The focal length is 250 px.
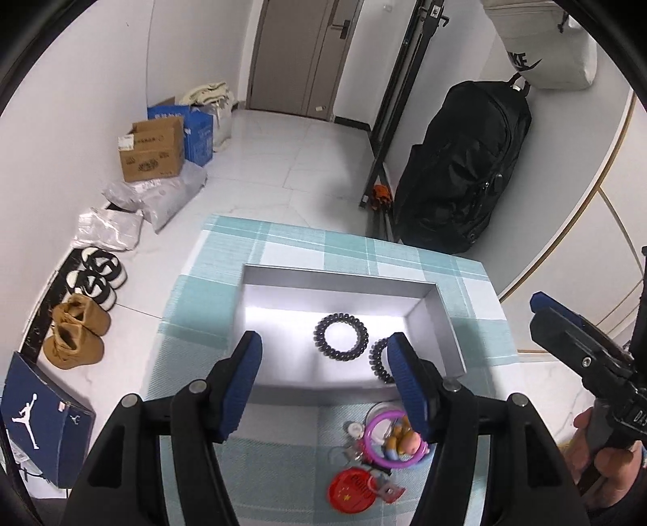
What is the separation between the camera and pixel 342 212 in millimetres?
1126

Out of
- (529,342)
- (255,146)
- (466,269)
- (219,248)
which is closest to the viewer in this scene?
(219,248)

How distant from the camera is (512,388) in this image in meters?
0.228

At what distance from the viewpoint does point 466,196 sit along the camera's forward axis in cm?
41.5

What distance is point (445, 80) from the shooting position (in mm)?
681

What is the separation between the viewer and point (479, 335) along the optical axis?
0.909ft

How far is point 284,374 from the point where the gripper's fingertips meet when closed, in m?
0.096

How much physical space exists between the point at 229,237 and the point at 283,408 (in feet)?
0.686

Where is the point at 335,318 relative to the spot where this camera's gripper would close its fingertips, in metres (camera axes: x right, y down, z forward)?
(0.012, 0.007, 0.115)

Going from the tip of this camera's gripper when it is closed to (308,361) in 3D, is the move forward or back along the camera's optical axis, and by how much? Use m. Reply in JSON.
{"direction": "forward", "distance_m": 0.087}

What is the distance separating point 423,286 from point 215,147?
148.3 cm

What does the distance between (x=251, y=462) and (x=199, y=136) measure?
4.240 ft

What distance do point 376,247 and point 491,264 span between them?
12.40 inches

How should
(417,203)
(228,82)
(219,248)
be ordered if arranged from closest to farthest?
(219,248), (417,203), (228,82)

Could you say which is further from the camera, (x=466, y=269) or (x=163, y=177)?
(x=163, y=177)

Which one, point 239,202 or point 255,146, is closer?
point 239,202

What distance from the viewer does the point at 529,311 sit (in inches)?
18.02

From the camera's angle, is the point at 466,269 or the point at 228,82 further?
the point at 228,82

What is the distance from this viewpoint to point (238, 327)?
0.182m

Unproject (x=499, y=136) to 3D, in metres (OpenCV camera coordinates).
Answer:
(0.310, -0.246, 0.303)

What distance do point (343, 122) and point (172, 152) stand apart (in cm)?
185.1

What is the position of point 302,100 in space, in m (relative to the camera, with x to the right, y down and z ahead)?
(-0.194, -1.672, 1.937)

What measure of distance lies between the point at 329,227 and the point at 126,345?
34.53 inches

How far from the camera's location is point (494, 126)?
0.301m

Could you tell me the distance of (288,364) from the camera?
8.32 inches

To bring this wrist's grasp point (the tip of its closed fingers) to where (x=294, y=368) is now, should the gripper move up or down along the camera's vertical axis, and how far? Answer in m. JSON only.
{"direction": "down", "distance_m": 0.047}

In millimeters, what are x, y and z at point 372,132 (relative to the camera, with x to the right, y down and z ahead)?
(459, -1333, 2003)
